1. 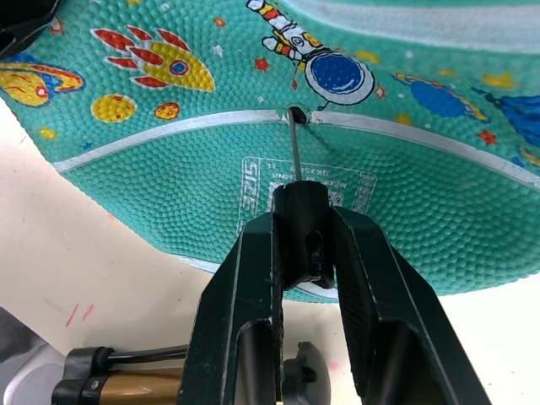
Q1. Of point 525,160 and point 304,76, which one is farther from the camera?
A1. point 304,76

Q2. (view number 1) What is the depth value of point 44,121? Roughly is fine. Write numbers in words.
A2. ten centimetres

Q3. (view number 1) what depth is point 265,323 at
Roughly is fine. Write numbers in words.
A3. six centimetres

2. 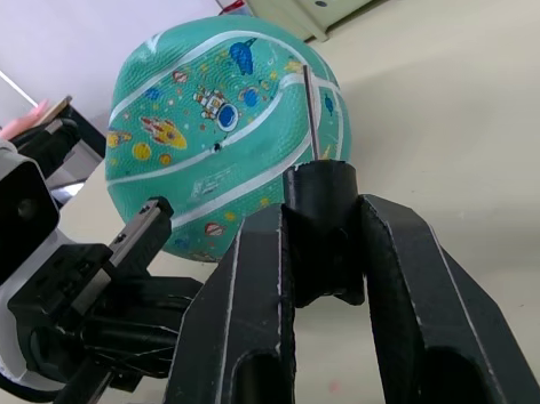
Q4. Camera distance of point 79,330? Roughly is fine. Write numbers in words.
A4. seventeen centimetres

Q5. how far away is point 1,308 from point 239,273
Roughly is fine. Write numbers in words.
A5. fifteen centimetres

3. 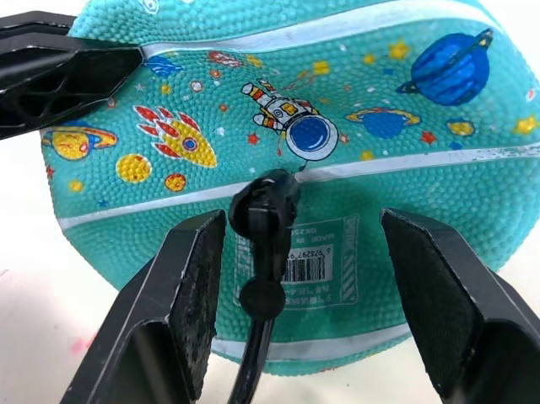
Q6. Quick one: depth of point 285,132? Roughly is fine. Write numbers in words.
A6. thirteen centimetres

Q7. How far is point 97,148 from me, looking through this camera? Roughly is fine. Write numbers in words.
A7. thirteen centimetres

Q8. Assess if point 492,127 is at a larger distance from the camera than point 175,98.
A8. no

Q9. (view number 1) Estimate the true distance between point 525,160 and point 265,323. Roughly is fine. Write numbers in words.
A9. seven centimetres

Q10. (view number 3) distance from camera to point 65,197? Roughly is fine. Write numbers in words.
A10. thirteen centimetres

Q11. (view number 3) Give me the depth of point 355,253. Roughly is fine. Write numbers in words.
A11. twelve centimetres

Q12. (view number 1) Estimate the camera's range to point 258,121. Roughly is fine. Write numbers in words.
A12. twelve centimetres

